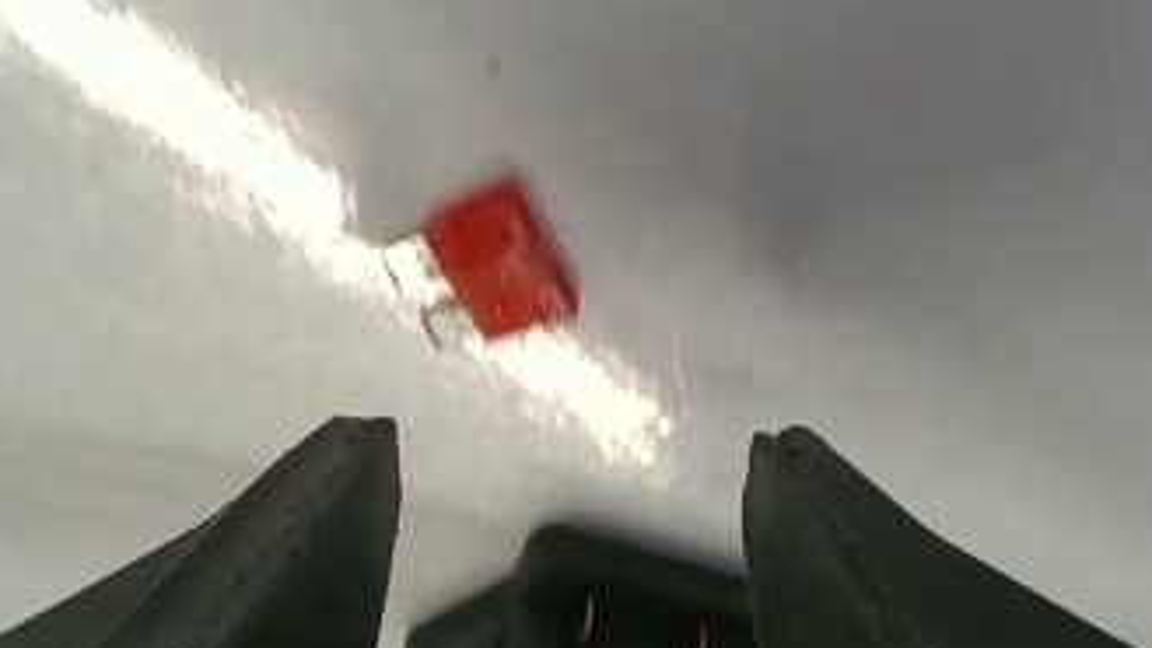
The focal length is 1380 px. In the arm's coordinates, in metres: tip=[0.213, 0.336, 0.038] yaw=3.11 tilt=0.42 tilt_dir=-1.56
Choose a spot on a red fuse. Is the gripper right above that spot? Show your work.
Red fuse: pixel (481, 274)
Going straight down, the gripper lands at: (553, 335)
Offset right in the picture ≈ -0.008 m
Offset up in the picture ≈ 0.011 m
Picture right, in the arm's axes = (cos(yaw), sin(yaw)) = (cos(3.11), sin(3.11)) = (-1.000, 0.032)
Picture up, in the arm's axes = (-sin(yaw), cos(yaw)) = (-0.032, -1.000)
Move = offset right × picture right + offset up × picture up = -0.008 × (-1.000, 0.032) + 0.011 × (-0.032, -1.000) = (0.008, -0.011) m
Target = tip + move = (0.213, 0.336) + (0.008, -0.011) = (0.221, 0.325) m
Distance to move = √(0.008² + (-0.011)²) = 0.014 m
Lined up (within 0.02 m)? 0.014 < 0.02, so yes
